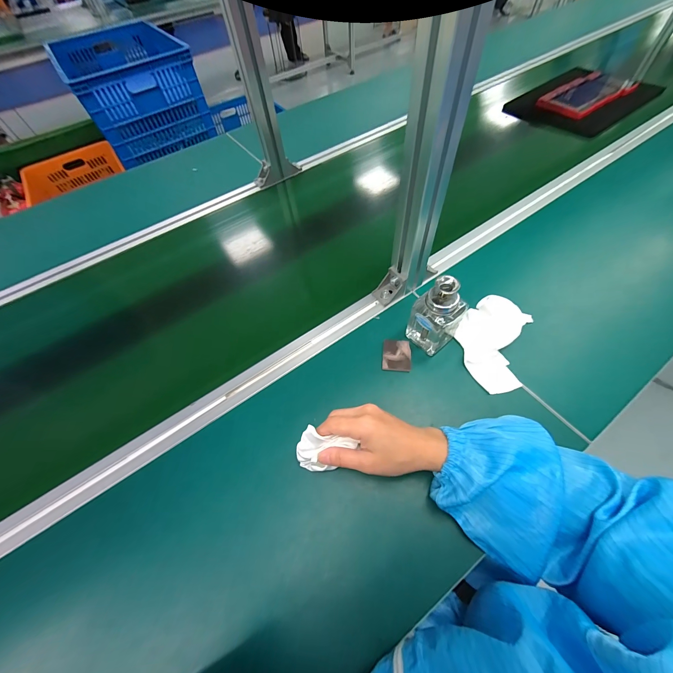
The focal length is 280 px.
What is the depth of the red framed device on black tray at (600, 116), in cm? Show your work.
Endpoints: (503, 112), (665, 87)
Real size ≈ 43.1 cm
Apparent size = √((665 − 503)² + (112 − 87)²) = 164 px
Distance from the camera = focal length × real size / apparent size = 280 × 43.1 / 164 = 73.6 cm
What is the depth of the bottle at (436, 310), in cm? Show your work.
Endpoints: (459, 281), (411, 342)
Real size ≈ 10.1 cm
Apparent size = √((459 − 411)² + (342 − 281)²) = 78 px
Distance from the camera = focal length × real size / apparent size = 280 × 10.1 / 78 = 36.3 cm
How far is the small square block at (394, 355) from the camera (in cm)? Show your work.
Endpoints: (396, 340), (396, 371)
Real size ≈ 4.6 cm
Apparent size = 371 − 340 = 31 px
Distance from the camera = focal length × real size / apparent size = 280 × 4.6 / 31 = 41.5 cm
